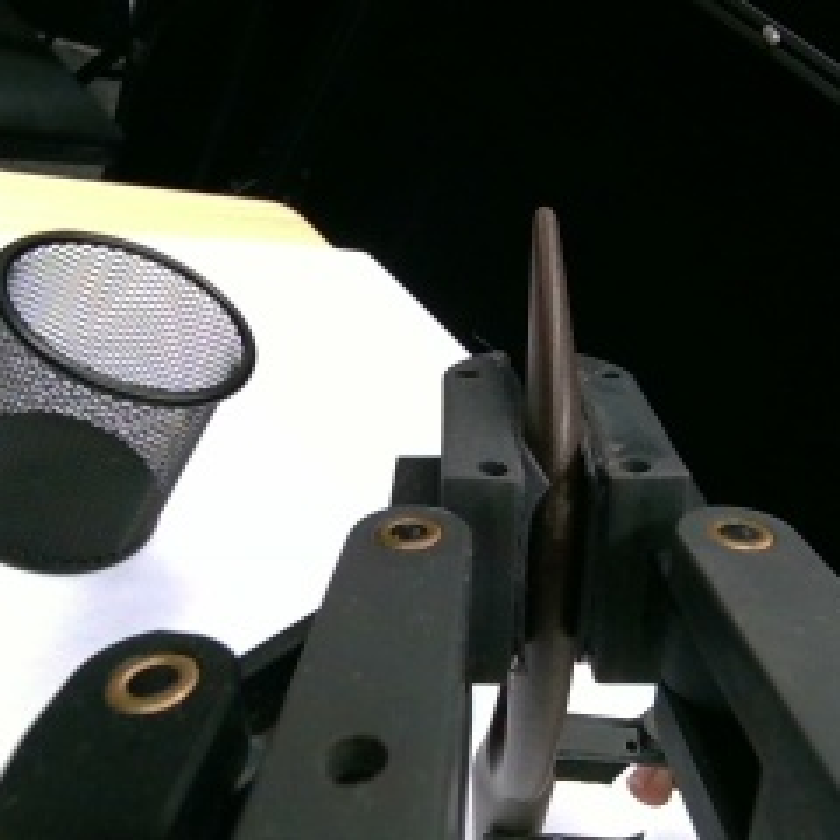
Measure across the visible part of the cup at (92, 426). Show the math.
Real span ≈ 12.8 cm
Endpoints: (53, 572), (140, 248)
Span in pixels = √((140 − 53)² + (572 − 248)²) = 335 px
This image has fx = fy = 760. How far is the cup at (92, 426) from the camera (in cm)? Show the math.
Distance from the camera = focal length × real span / span in pixels = 760 × 12.8 / 335 = 29.0 cm
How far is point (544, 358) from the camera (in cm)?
9.7
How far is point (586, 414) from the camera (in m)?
0.101
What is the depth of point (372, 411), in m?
0.496
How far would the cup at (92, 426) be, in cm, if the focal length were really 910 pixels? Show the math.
Distance from the camera = focal length × real span / span in pixels = 910 × 12.8 / 335 = 34.8 cm
